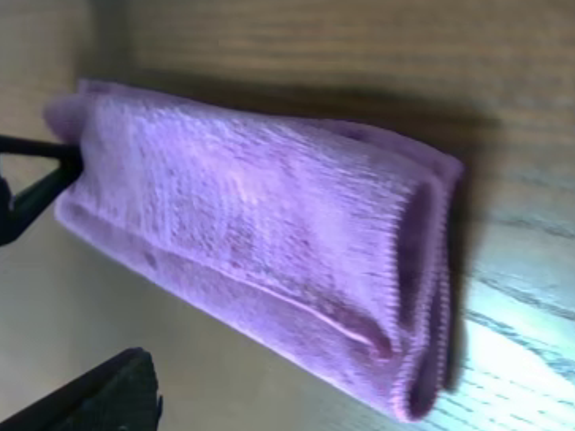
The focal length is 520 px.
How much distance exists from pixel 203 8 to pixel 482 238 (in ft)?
0.579

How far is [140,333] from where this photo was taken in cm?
36.0

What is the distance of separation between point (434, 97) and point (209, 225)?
0.450 ft

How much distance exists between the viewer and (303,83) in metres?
0.215

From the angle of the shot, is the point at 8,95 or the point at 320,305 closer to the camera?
the point at 320,305

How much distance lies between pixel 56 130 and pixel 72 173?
3.7 centimetres

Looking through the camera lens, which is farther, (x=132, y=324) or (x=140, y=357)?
(x=132, y=324)

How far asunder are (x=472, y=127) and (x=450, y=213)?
31 millimetres

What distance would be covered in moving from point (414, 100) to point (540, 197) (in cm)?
5.6

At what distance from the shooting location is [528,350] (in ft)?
0.522

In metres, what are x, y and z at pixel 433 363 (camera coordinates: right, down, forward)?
(0.052, 0.052, 0.178)

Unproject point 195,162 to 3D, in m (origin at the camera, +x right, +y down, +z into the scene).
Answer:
(-0.043, -0.025, 0.254)

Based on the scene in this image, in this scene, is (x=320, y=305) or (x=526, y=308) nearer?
(x=526, y=308)

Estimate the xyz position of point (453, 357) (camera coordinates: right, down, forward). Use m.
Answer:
(0.060, 0.052, 0.181)

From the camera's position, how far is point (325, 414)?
0.237 metres

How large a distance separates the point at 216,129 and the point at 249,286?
0.074 metres

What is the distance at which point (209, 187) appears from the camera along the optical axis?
10.06 inches

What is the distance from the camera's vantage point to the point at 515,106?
15.0cm

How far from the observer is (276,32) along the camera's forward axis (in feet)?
0.728

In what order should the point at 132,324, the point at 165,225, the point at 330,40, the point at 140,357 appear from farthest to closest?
the point at 132,324 → the point at 165,225 → the point at 330,40 → the point at 140,357

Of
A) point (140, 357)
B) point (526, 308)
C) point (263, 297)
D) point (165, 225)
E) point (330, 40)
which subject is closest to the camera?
point (140, 357)

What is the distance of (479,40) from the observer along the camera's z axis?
0.155 m

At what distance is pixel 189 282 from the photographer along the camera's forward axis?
284 millimetres
